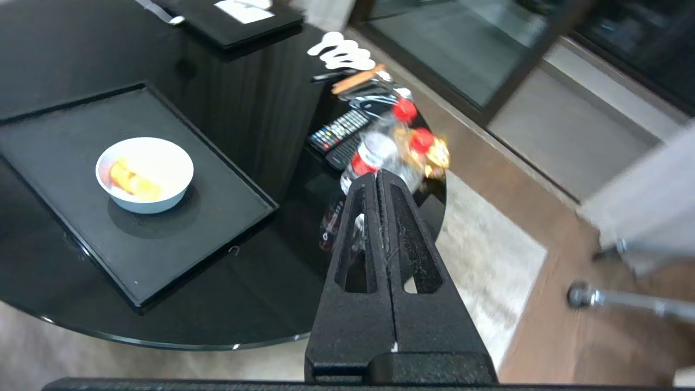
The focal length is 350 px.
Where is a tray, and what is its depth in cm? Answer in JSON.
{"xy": [145, 247], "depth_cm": 46.9}
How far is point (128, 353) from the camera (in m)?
0.77
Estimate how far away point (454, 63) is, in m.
1.88
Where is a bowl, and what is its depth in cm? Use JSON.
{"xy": [160, 162], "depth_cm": 53.0}
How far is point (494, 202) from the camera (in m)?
1.57
